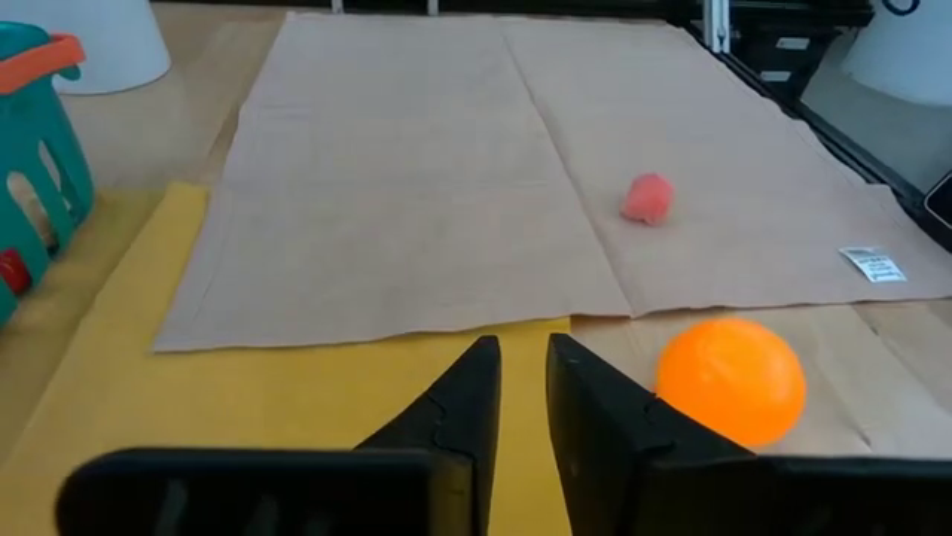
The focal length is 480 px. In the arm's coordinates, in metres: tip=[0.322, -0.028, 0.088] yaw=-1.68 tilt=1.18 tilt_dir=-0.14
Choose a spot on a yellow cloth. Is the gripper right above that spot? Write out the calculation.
Yellow cloth: pixel (130, 396)
Spot straight below the gripper: (491, 520)
Gap right in the picture ≈ -0.147 m
Gap up in the picture ≈ 0.042 m
Picture right, in the arm's axes = (cos(yaw), sin(yaw)) = (cos(-1.68), sin(-1.68)) = (-0.109, -0.994)
Picture up, in the arm's axes = (-sin(yaw), cos(yaw)) = (0.994, -0.109)
Move = gap right × picture right + gap up × picture up = -0.147 × (-0.109, -0.994) + 0.042 × (0.994, -0.109) = (0.058, 0.142) m
Goal = tip + move = (0.322, -0.028) + (0.058, 0.142) = (0.380, 0.114) m
Distance to move = √(0.058² + 0.142²) = 0.153 m
Lined up (within 0.02 m)? 0.153 ≥ 0.02, so no
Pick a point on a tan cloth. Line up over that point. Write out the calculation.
Tan cloth: pixel (448, 139)
Spot straight below the gripper: (491, 520)
Gap right in the picture ≈ -0.029 m
Gap up in the picture ≈ 0.265 m
Picture right, in the arm's axes = (cos(yaw), sin(yaw)) = (cos(-1.68), sin(-1.68)) = (-0.109, -0.994)
Picture up, in the arm's axes = (-sin(yaw), cos(yaw)) = (0.994, -0.109)
Move = gap right × picture right + gap up × picture up = -0.029 × (-0.109, -0.994) + 0.265 × (0.994, -0.109) = (0.267, 0.000) m
Goal = tip + move = (0.322, -0.028) + (0.267, 0.000) = (0.589, -0.028) m
Distance to move = √(0.267² + 0.000²) = 0.267 m
Already lined up (within 0.02 m)? 0.267 ≥ 0.02, so no
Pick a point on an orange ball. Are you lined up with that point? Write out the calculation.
Orange ball: pixel (732, 381)
Spot straight below the gripper: (491, 520)
Gap right in the picture ≈ 0.087 m
Gap up in the picture ≈ 0.036 m
Picture right, in the arm's axes = (cos(yaw), sin(yaw)) = (cos(-1.68), sin(-1.68)) = (-0.109, -0.994)
Picture up, in the arm's axes = (-sin(yaw), cos(yaw)) = (0.994, -0.109)
Move = gap right × picture right + gap up × picture up = 0.087 × (-0.109, -0.994) + 0.036 × (0.994, -0.109) = (0.026, -0.090) m
Goal = tip + move = (0.322, -0.028) + (0.026, -0.090) = (0.348, -0.118) m
Distance to move = √(0.026² + (-0.090)²) = 0.094 m
Lined up (within 0.02 m)? 0.094 ≥ 0.02, so no
